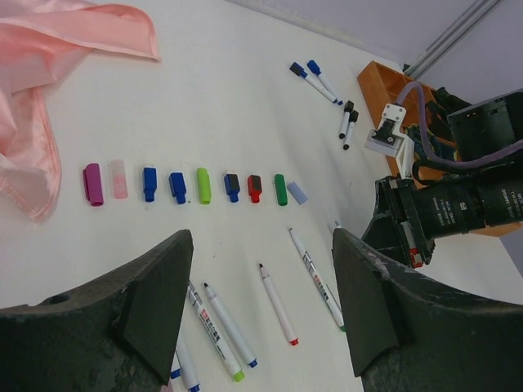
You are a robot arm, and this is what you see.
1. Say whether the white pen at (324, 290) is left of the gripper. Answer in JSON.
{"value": false}
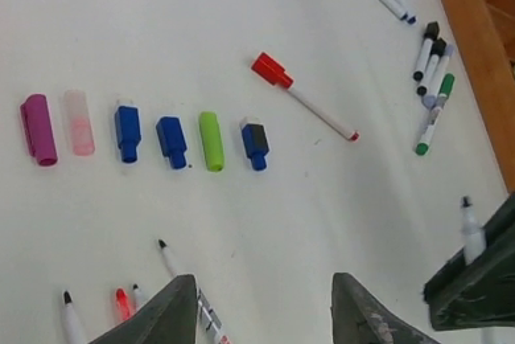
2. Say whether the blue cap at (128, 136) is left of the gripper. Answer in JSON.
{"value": true}
